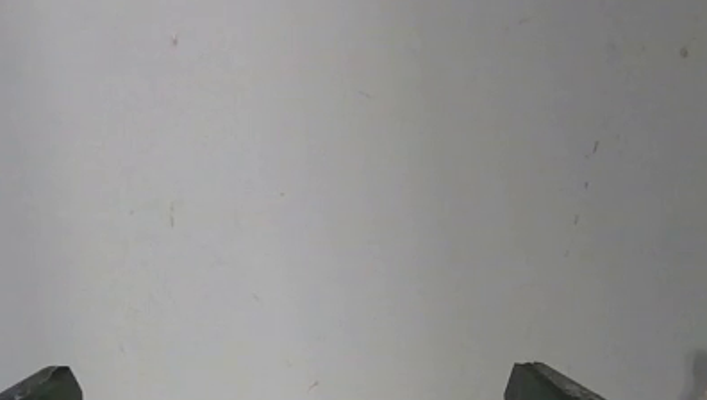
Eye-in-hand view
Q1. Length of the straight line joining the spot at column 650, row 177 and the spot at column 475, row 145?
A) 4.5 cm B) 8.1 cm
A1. B

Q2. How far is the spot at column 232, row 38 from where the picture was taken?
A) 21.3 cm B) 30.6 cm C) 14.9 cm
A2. B

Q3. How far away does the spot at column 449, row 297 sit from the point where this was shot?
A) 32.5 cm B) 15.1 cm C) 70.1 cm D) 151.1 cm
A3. A

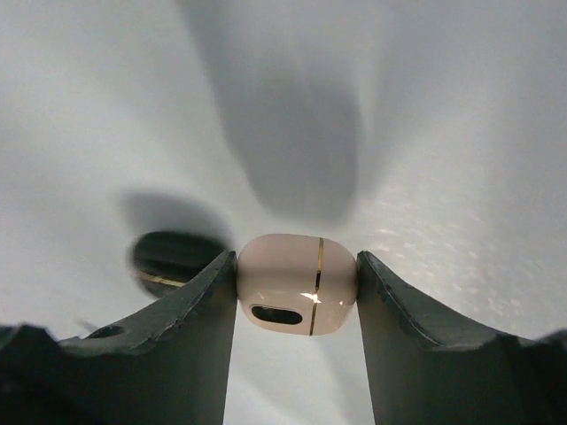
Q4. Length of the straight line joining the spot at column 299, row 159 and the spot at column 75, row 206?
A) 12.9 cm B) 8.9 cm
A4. A

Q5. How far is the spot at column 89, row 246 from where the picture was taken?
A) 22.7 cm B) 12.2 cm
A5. A

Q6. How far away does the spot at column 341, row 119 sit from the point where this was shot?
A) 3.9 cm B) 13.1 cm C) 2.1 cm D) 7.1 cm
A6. B

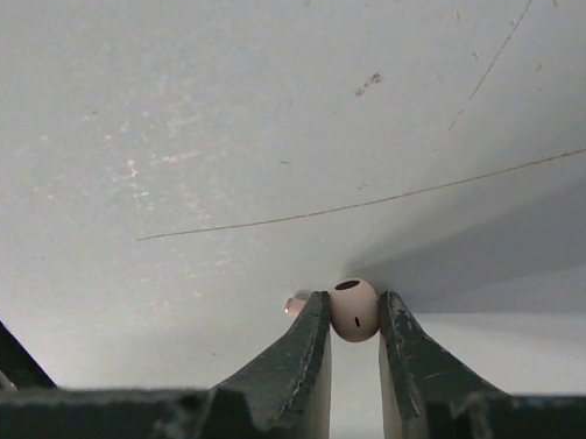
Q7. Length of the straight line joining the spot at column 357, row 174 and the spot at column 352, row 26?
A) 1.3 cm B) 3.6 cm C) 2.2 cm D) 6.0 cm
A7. B

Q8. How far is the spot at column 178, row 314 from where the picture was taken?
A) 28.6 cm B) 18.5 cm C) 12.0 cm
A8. B

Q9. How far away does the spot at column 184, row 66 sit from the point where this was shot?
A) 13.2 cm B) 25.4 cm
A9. A

